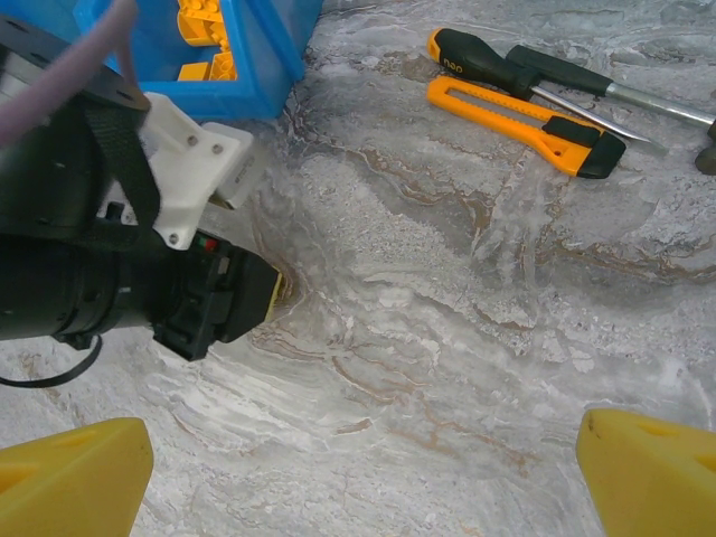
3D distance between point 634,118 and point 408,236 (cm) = 17.8
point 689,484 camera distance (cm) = 6.3
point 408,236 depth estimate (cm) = 32.5
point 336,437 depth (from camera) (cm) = 29.1
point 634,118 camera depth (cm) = 30.3
